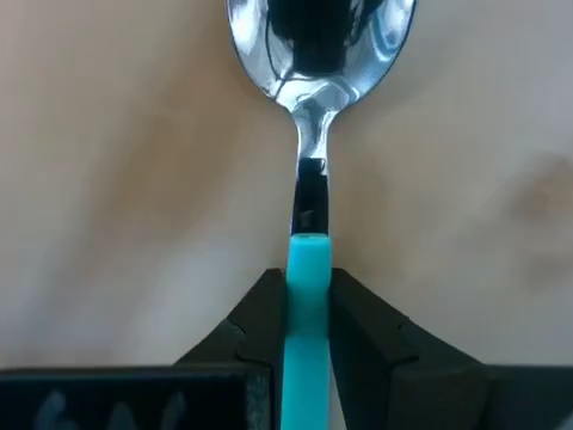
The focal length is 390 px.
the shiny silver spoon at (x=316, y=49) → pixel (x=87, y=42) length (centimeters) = 5.5
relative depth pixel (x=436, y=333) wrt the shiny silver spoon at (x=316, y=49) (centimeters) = 3.4
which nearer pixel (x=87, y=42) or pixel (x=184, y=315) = pixel (x=87, y=42)
